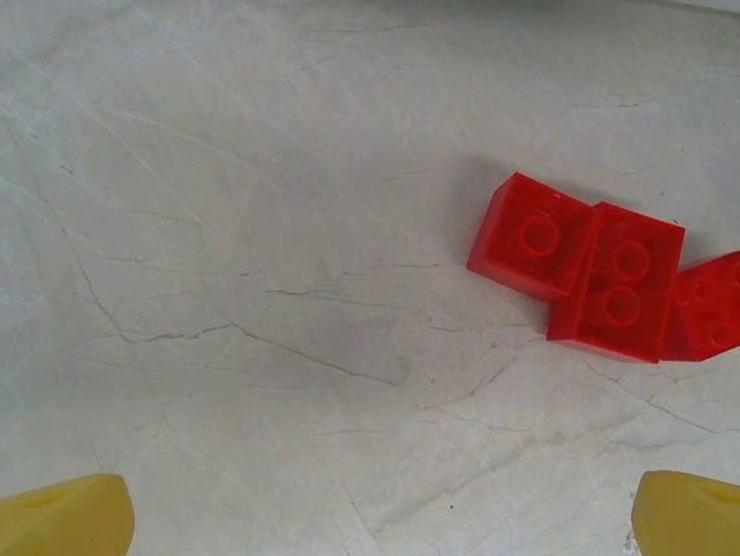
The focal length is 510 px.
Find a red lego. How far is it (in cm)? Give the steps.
Location: (720, 315)
Edge pixels: (691, 269), (723, 352)
Apparent size = sqrt((723 - 691)**2 + (352 - 269)**2) = 89 px
True size ~ 3.1 cm
Distance = focal length * true size / apparent size = 510 * 3.1 / 89 = 17.8 cm
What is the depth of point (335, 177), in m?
0.180
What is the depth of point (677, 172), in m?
0.197
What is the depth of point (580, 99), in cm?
19.4
